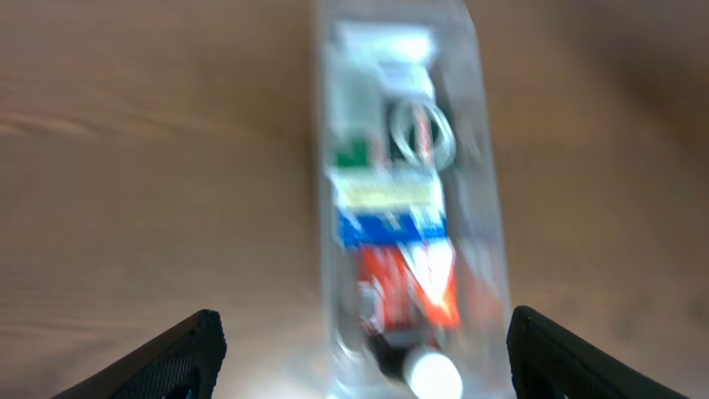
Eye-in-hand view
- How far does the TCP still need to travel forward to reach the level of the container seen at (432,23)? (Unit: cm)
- 29.9 cm
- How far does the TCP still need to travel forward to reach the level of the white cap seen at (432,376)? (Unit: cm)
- 10.7 cm
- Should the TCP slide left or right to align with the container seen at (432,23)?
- right
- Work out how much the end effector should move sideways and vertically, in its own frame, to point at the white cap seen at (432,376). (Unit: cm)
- 5.6 cm right, 15.8 cm down
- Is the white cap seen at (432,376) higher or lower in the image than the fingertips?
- lower
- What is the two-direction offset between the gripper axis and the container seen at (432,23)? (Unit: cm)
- 7.0 cm right, 7.3 cm up
